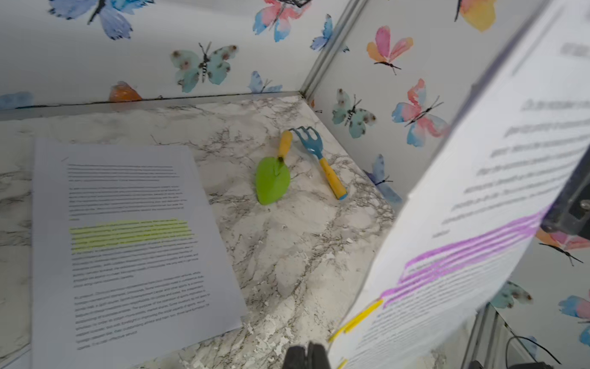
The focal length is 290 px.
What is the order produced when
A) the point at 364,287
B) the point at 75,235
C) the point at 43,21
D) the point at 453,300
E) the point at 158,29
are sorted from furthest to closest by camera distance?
the point at 158,29
the point at 43,21
the point at 75,235
the point at 453,300
the point at 364,287

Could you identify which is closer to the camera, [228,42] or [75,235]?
[75,235]

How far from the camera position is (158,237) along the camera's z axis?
399 mm

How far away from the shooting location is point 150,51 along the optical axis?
0.506 metres

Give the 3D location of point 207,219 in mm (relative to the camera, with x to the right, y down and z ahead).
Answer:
(-137, 53, 455)

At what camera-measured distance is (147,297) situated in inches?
13.77

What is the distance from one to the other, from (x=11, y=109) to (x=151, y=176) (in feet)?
0.659

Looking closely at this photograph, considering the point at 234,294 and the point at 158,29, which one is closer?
the point at 234,294

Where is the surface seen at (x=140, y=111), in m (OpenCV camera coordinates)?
(-0.273, -0.120, 0.516)

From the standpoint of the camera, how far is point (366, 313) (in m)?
0.103

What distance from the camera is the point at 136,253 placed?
1.220ft

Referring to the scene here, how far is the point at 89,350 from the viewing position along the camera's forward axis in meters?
0.295

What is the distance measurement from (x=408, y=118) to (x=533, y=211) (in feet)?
2.220

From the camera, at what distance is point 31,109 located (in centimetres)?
42.2

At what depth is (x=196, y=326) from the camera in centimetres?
35.8

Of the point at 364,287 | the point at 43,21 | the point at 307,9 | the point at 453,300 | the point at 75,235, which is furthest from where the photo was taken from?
the point at 307,9

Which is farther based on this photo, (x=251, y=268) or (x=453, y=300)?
(x=251, y=268)

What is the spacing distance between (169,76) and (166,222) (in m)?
0.293

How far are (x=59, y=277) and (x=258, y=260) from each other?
0.247 metres

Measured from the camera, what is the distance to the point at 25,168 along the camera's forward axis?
14.42 inches

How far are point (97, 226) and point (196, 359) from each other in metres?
0.200

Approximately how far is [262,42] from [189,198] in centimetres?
39.1

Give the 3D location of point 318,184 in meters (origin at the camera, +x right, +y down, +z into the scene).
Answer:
(0.056, 0.002, 0.656)
